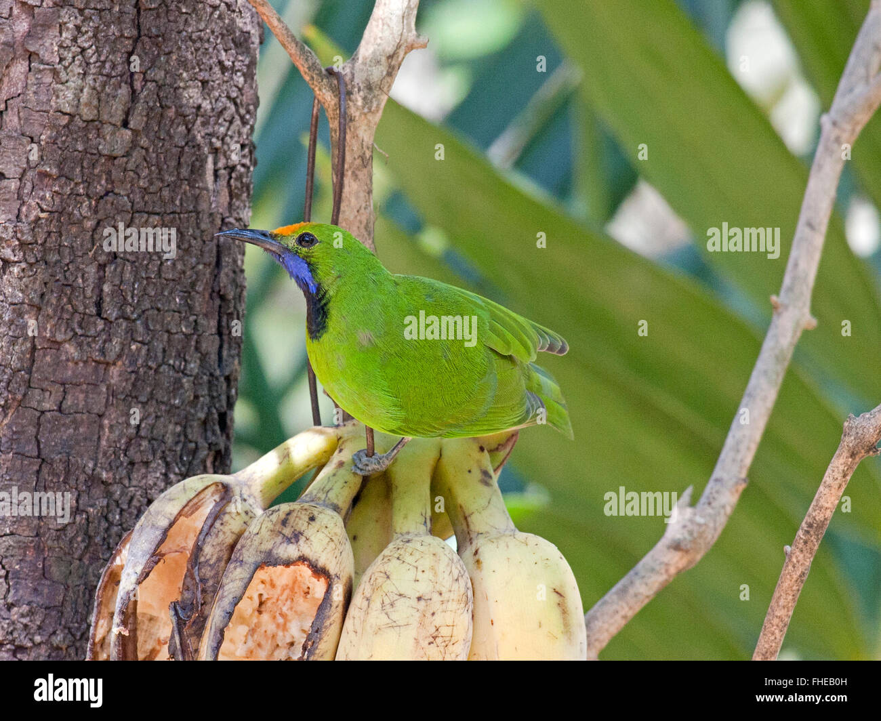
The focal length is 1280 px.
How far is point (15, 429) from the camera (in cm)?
53.8
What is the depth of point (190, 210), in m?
0.563
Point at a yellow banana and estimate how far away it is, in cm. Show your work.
Location: (291, 574)
Opposite edges: (245, 659), (360, 427)
Size in pixels = sqrt((360 - 245)^2 + (659 - 427)^2) = 259 px
True size: about 9.5 cm
Depth = focal length * true size / size in pixels = 1280 * 9.5 / 259 = 46.9 cm
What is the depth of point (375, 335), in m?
0.494
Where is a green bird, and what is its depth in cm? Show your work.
Location: (413, 345)
Opposite edges: (217, 234), (569, 437)
Size in pixels = sqrt((569 - 217)^2 + (437 - 234)^2) = 406 px
True size: about 15.9 cm
Depth = focal length * true size / size in pixels = 1280 * 15.9 / 406 = 50.1 cm
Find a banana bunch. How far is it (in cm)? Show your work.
Location: (341, 562)
Opposite edges: (101, 577), (563, 559)
Size in pixels = sqrt((563 - 101)^2 + (577 - 559)^2) = 462 px
True size: about 17.3 cm
Depth = focal length * true size / size in pixels = 1280 * 17.3 / 462 = 47.9 cm
